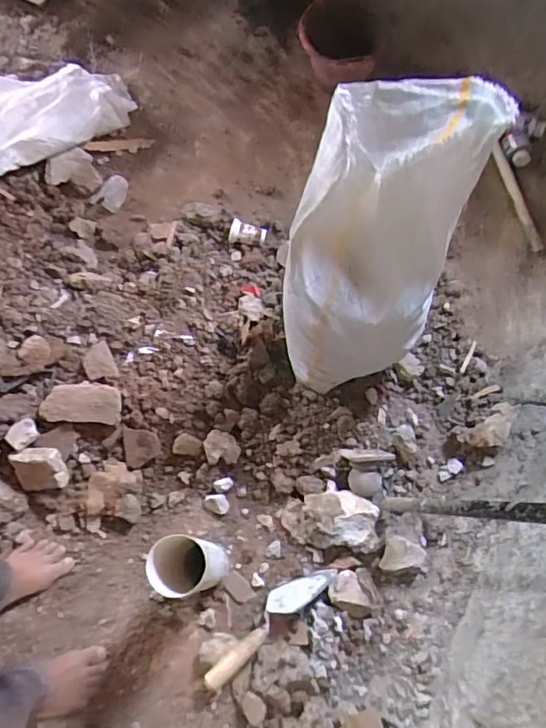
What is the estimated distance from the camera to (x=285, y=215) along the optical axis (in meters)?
1.221

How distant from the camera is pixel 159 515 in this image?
107.6 cm

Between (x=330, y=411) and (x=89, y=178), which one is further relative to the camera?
(x=89, y=178)

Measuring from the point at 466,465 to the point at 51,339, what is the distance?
0.881 metres

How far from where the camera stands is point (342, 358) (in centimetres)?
99.8

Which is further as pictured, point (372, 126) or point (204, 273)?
point (204, 273)

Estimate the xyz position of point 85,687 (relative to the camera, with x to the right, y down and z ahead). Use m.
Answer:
(-0.336, 0.580, 0.960)

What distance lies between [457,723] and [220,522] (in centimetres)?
51.8

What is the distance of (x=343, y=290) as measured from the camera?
2.828 ft

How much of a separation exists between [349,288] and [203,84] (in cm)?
75.9

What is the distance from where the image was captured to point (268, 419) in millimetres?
1113

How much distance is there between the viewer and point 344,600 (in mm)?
994

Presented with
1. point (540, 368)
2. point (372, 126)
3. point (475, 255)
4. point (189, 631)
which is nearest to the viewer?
point (372, 126)

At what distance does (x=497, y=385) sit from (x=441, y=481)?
0.754 feet

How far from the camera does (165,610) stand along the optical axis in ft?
3.326

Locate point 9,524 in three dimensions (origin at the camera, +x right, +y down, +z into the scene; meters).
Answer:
(-0.510, 0.311, 1.037)

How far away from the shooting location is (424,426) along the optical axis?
112.1 centimetres

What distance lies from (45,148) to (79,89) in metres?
0.149

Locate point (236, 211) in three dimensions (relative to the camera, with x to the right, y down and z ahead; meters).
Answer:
(-0.081, -0.345, 1.212)

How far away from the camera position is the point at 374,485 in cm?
105.3

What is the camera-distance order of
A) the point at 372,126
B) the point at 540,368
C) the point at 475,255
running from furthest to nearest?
the point at 475,255
the point at 540,368
the point at 372,126

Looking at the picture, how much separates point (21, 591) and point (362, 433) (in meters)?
0.707
